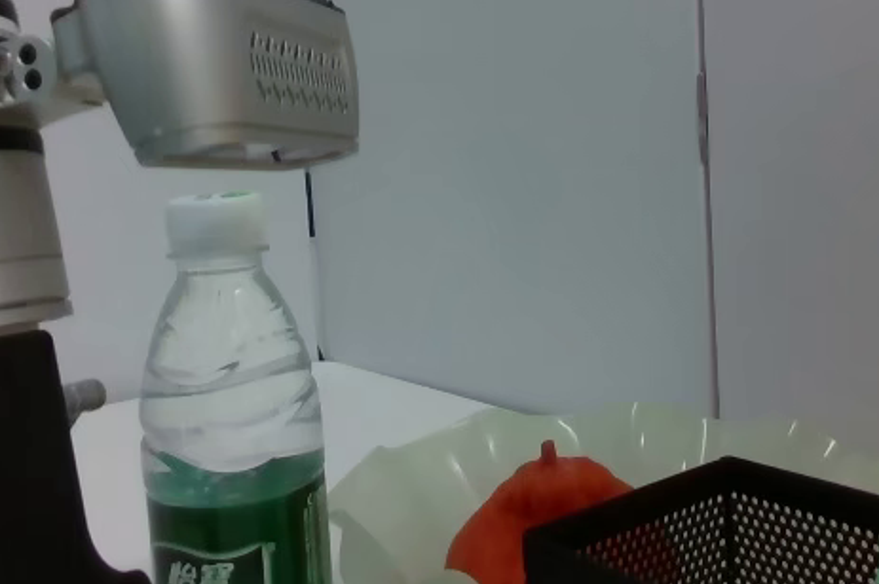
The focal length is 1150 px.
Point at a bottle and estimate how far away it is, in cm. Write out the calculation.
Location: (234, 469)
Edge pixels: (143, 434), (321, 423)
Span in the image = sqrt((321 - 143)^2 + (434 - 423)^2) = 178 px
Real span ≈ 5.8 cm
Distance from the camera = focal length * real span / span in the image = 1150 * 5.8 / 178 = 37.5 cm
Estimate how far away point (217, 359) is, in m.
0.368
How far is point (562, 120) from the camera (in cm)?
69.3
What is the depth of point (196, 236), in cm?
36.9
